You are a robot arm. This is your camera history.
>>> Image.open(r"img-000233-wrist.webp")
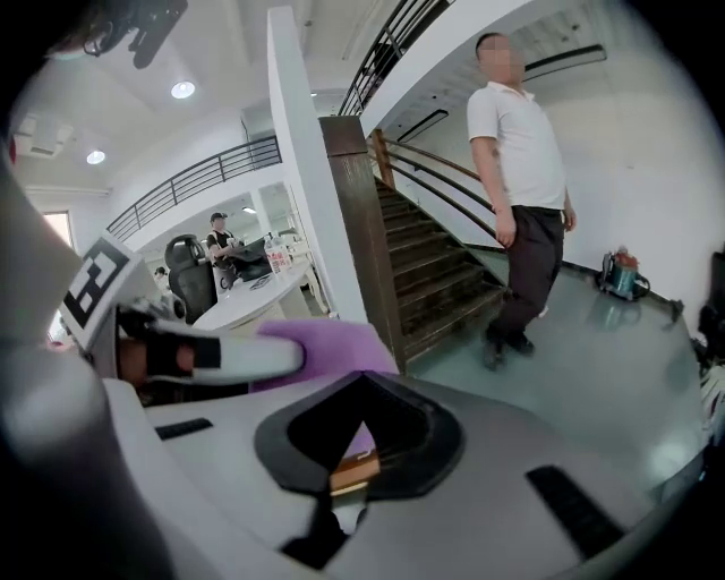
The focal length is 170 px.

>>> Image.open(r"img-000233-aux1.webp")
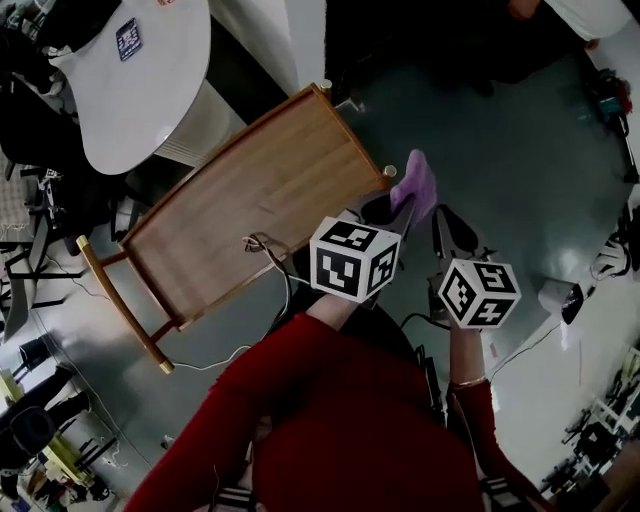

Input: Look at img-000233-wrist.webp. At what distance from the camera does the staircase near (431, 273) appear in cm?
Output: About 137.9 cm.
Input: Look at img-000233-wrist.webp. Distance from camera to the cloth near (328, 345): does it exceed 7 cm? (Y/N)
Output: Y.
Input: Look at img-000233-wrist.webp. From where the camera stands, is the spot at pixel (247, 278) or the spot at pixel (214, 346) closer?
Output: The spot at pixel (214, 346).
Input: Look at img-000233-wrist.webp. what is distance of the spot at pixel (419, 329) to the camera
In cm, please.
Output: About 107.9 cm.
